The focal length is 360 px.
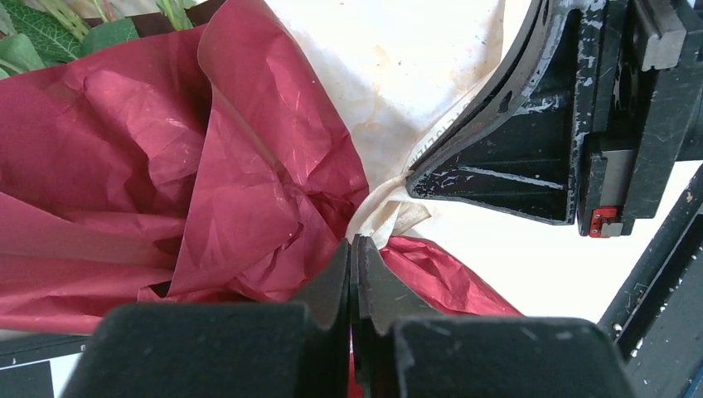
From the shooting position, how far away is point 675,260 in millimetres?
313

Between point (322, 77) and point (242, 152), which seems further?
point (322, 77)

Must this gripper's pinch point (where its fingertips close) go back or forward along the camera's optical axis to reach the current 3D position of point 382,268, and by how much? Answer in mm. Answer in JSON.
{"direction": "back", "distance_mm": 41}

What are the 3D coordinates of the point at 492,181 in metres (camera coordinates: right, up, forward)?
(0.065, 0.009, 0.171)

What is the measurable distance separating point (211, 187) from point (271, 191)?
2.3cm

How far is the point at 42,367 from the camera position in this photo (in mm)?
205

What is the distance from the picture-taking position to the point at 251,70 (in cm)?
18.1

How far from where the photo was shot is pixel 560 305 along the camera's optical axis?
0.949 feet

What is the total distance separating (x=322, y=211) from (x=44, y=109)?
129mm

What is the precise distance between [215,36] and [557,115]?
0.150 metres

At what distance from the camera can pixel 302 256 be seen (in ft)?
0.532

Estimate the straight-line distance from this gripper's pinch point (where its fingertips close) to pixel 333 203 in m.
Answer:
0.064

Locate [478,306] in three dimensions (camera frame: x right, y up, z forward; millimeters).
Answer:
(73, -65, 216)

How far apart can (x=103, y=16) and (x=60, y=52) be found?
42 millimetres

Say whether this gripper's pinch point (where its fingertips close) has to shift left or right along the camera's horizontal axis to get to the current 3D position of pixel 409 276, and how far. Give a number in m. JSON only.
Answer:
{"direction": "right", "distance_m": 0.030}

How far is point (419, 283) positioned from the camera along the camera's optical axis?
209 millimetres

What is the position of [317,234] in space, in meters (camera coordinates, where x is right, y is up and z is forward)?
(-0.019, -0.016, 0.165)

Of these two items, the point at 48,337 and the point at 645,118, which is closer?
the point at 645,118

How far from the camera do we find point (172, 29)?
0.726 feet

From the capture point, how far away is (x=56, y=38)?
7.82 inches

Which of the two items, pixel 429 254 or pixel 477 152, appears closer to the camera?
pixel 477 152

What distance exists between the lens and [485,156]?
162mm

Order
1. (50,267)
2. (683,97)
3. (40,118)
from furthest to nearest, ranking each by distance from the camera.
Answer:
(50,267) → (40,118) → (683,97)

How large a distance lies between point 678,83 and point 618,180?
4.0cm

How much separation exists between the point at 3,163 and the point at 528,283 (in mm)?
318

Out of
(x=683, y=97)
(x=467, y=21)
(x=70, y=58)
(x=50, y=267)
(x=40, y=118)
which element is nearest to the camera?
(x=683, y=97)

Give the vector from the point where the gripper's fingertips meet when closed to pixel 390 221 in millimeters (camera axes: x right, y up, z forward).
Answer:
(18, 7, 45)
